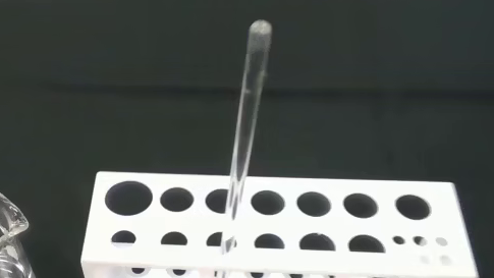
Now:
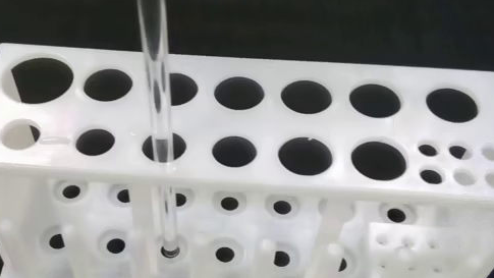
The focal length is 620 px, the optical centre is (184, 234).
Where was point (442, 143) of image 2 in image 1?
[408, 234]
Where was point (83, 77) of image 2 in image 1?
[158, 194]
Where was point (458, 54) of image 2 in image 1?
[420, 151]
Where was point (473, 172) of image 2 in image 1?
[430, 255]
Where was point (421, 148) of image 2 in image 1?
[394, 238]
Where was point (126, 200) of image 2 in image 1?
[181, 274]
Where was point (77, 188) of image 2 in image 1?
[143, 266]
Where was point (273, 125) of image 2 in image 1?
[293, 225]
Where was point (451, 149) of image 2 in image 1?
[414, 238]
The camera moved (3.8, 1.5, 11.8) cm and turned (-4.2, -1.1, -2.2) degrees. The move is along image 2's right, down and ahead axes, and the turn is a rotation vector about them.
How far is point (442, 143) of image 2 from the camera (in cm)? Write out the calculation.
In image 1: (408, 234)
Lens distortion: small
With the camera's turn undone = (408, 234) rotated by (4.2, 1.1, 2.2) degrees = (423, 197)
Shift in y = 197 - 143 = 54 px
Pixels from centre = 197 - 234 = -37 px
Depth = (focal length × move down - pixels from centre × move ahead) / shift = (620 × 1.5 - (-37) × 11.8) / 54 = (930 - (-436.6)) / 54 = 1366.6 / 54 = 25.3 cm
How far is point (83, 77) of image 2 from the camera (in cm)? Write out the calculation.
In image 1: (158, 194)
Lens distortion: small
With the camera's turn undone = (158, 194) rotated by (4.2, 1.1, 2.2) degrees = (172, 147)
Shift in x = 172 - 83 = 89 px
Pixels from centre = 172 - 184 = -12 px
Depth = (focal length × move right - pixels from centre × move ahead) / shift = (620 × 3.8 - (-12) × 11.8) / 89 = (2356 - (-141.6)) / 89 = 2497.6 / 89 = 28.1 cm
